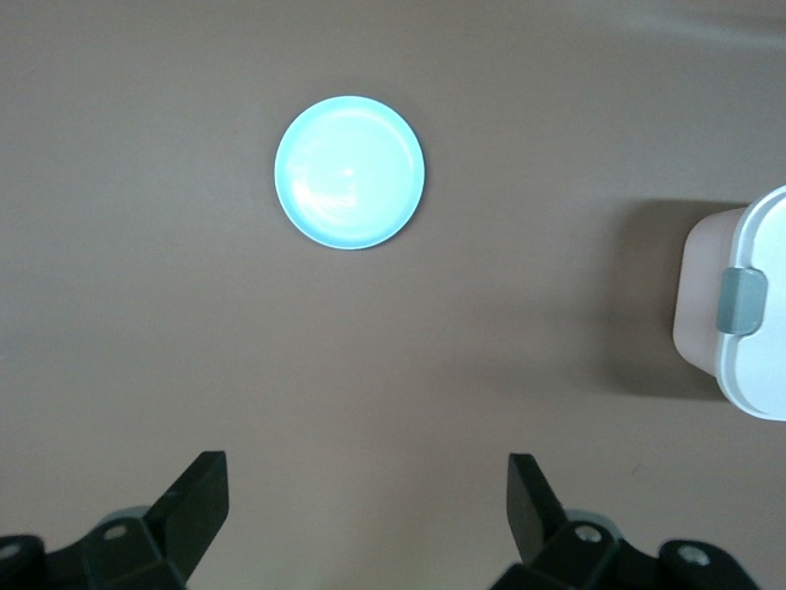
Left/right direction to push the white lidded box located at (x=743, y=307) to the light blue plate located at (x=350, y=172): left.
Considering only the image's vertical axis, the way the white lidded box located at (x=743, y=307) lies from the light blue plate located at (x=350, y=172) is down.
